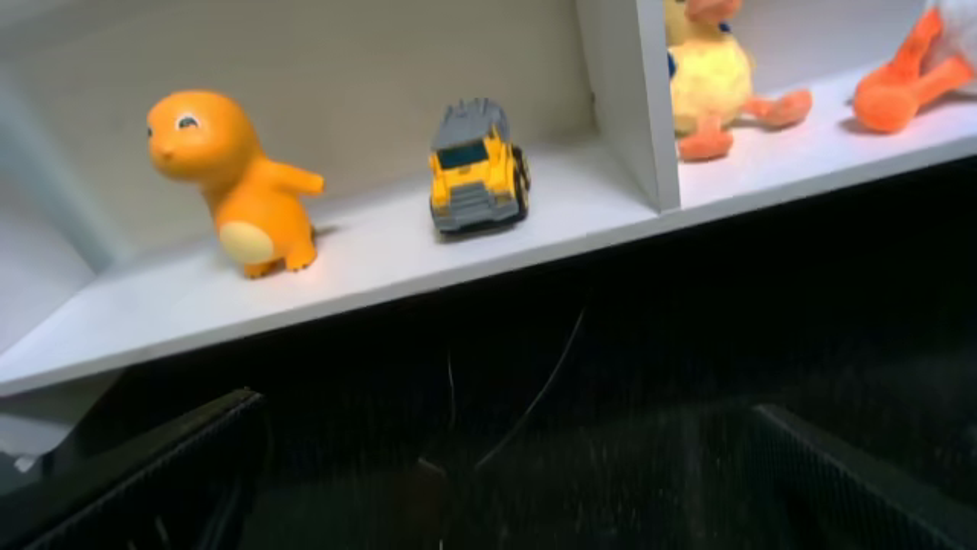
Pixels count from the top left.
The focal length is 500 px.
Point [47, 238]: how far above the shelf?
Its height is 55 mm.
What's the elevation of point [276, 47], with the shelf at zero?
It's 140 mm up.
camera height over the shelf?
The camera is at 153 mm.
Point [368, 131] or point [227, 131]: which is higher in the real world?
Point [227, 131] is higher.
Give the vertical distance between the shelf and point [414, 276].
It's 0 mm up.
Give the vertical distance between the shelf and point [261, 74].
Its height is 124 mm.
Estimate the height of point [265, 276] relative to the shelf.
It's 0 mm up.
